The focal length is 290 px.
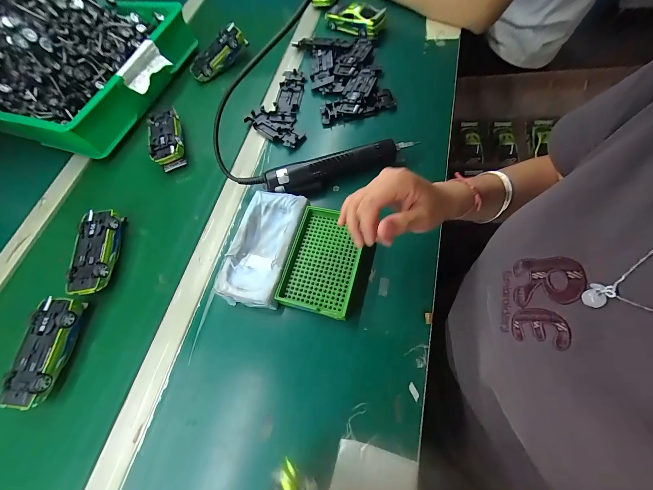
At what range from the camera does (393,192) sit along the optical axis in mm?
255

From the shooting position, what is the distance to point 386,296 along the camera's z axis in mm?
360

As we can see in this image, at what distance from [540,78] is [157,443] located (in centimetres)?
103.5

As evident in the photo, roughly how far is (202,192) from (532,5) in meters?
0.81

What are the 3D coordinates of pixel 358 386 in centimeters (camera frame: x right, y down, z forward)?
(3.6, 16.0, 32.3)

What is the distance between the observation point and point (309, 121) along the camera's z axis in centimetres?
50.6

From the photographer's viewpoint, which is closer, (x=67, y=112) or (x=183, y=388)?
(x=183, y=388)

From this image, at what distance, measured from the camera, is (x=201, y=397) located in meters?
0.34

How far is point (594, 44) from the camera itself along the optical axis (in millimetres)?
1201

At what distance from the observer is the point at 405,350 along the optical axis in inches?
13.00

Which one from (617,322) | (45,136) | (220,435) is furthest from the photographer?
(45,136)

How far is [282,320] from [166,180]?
34.5 centimetres

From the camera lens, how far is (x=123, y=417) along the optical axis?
1.142 feet

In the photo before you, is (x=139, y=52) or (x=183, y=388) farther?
(x=139, y=52)

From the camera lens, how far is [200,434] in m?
0.32

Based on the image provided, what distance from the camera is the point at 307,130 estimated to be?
498 mm

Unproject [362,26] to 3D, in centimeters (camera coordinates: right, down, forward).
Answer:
(7.3, -43.9, 57.3)

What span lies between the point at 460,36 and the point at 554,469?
0.64 m

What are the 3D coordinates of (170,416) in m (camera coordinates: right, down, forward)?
(-0.180, 0.199, 0.330)

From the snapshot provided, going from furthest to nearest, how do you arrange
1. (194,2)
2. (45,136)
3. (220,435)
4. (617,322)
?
1. (194,2)
2. (45,136)
3. (220,435)
4. (617,322)

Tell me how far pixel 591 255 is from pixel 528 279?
0.134 ft

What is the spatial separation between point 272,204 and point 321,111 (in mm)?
210

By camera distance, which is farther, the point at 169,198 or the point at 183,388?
the point at 169,198
